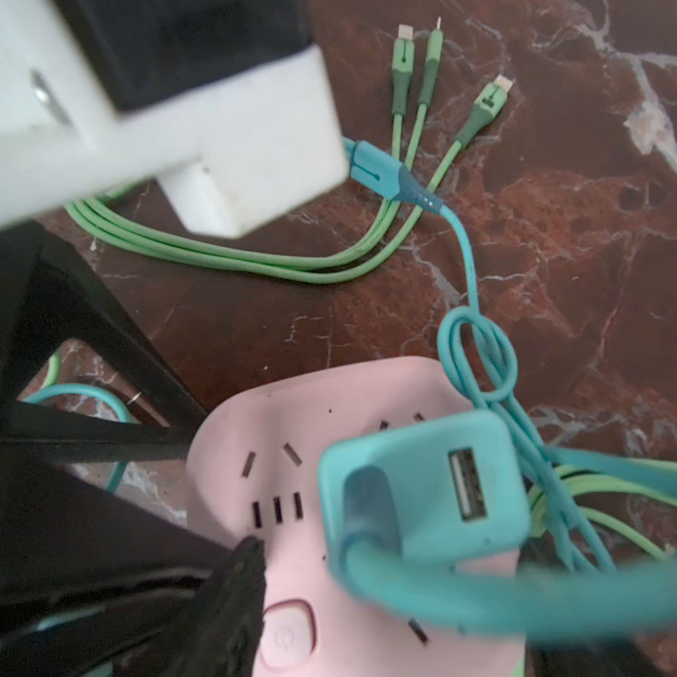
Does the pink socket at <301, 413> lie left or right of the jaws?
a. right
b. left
b
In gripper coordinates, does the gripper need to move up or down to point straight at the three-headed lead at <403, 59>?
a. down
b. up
b
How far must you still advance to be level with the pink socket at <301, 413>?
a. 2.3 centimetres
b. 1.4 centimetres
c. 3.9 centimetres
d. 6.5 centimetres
c
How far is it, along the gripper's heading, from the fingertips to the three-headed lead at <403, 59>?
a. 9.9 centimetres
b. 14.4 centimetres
b
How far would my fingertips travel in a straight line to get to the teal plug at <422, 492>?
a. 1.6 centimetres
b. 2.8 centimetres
b
